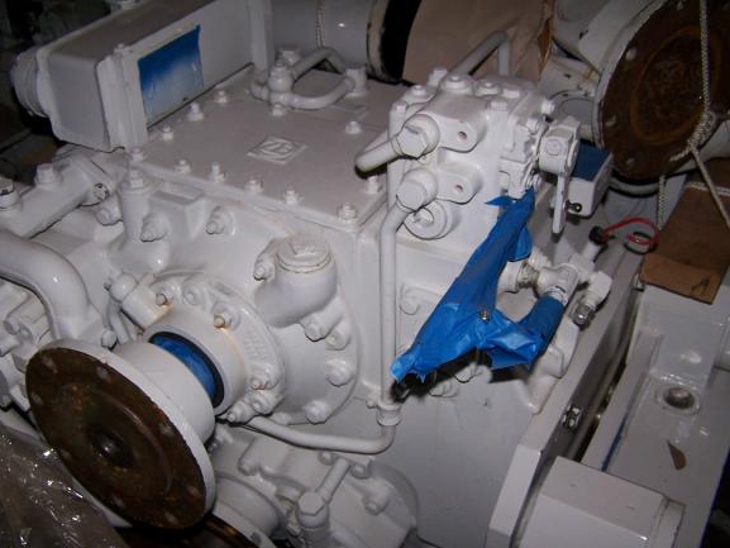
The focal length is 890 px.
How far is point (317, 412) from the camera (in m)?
1.158
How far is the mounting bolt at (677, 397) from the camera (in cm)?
125.0
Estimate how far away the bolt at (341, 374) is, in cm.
118.0
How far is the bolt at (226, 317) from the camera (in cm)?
104.8
